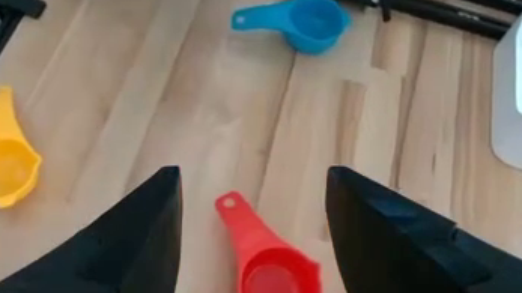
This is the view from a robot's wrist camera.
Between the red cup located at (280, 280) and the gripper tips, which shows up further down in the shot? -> the red cup located at (280, 280)
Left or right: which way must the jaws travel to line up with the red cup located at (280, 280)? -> right
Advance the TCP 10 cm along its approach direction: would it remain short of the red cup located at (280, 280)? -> yes
